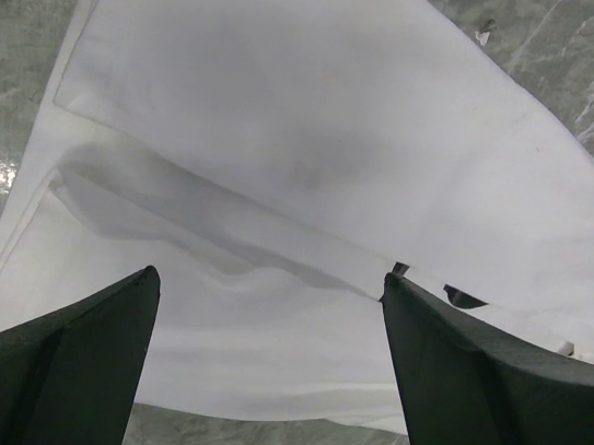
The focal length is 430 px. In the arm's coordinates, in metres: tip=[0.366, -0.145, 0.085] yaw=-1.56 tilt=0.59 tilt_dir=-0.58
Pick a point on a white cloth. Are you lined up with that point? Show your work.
White cloth: pixel (295, 132)
Spot straight below the gripper: (224, 213)
Error right in the picture ≈ 0.036 m
Error up in the picture ≈ 0.038 m
Picture right, in the arm's axes = (cos(yaw), sin(yaw)) = (cos(-1.56), sin(-1.56)) = (0.011, -1.000)
Picture up, in the arm's axes = (-sin(yaw), cos(yaw)) = (1.000, 0.011)
Move = error right · picture right + error up · picture up = 0.036 · (0.011, -1.000) + 0.038 · (1.000, 0.011) = (0.038, -0.036) m
Target = tip + move = (0.366, -0.145) + (0.038, -0.036) = (0.404, -0.181) m
Distance to move = √(0.038² + (-0.036)²) = 0.052 m
Lined up (within 0.02 m)? 0.052 ≥ 0.02, so no
